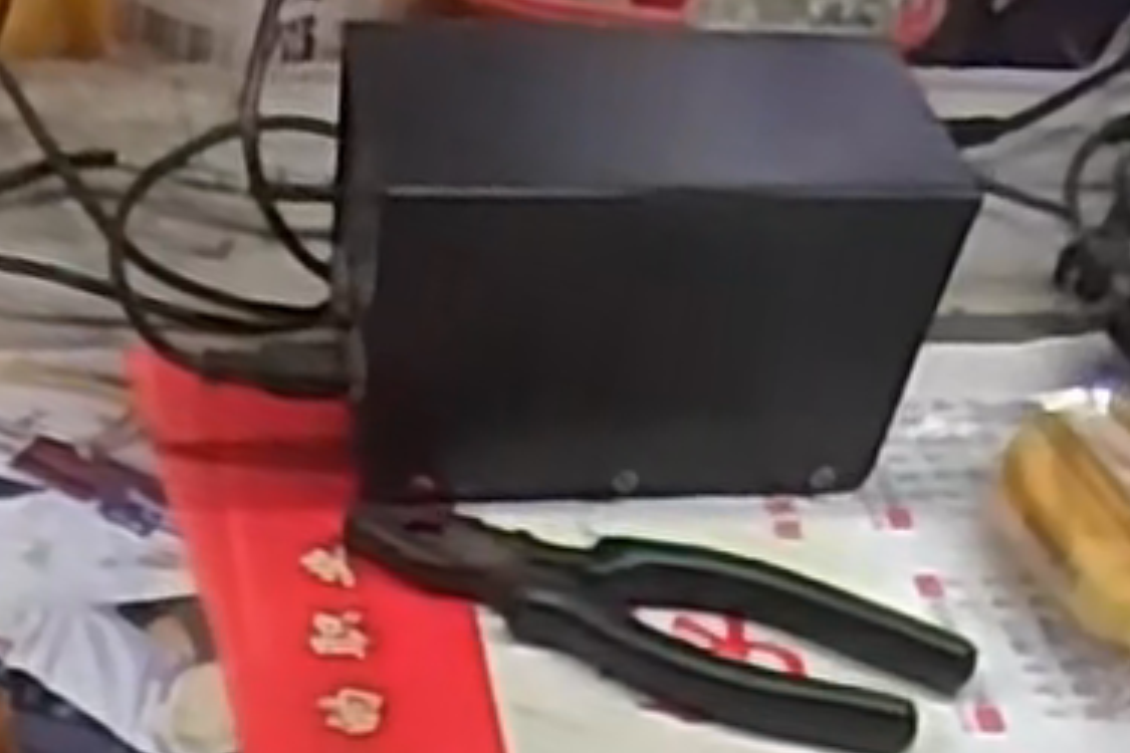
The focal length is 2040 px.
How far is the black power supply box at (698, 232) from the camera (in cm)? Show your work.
Opposite edges: (335, 204), (982, 204)
Actual span ≈ 18.6 cm
Apparent span = 982 - 335 = 647 px
Depth = focal length × actual span / apparent span = 2040 × 18.6 / 647 = 58.6 cm
